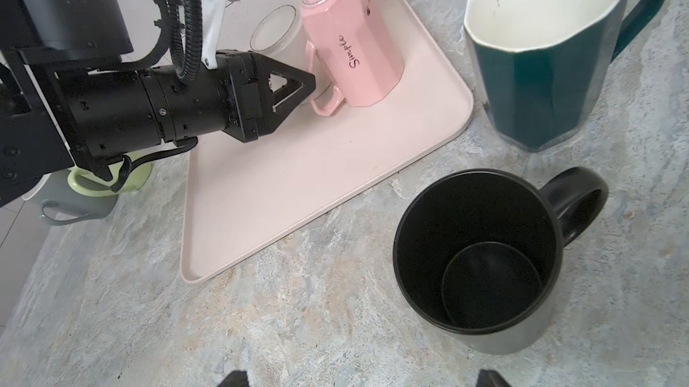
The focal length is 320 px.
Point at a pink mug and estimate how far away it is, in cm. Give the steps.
Position in the image: (349, 38)
Opposite edges: (307, 44), (389, 35)
Apparent size = √((389 - 307)² + (44 - 35)²) = 82 px
True size ≈ 8.8 cm
Depth = focal length × true size / apparent size = 320 × 8.8 / 82 = 34.3 cm
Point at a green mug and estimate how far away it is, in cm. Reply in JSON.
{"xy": [544, 17], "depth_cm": 20.6}
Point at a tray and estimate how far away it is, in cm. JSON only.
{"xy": [265, 185], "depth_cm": 40.2}
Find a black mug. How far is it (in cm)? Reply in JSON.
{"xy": [484, 232], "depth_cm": 23.2}
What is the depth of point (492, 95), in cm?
21.8
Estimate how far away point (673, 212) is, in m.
0.205
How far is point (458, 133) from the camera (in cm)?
30.1
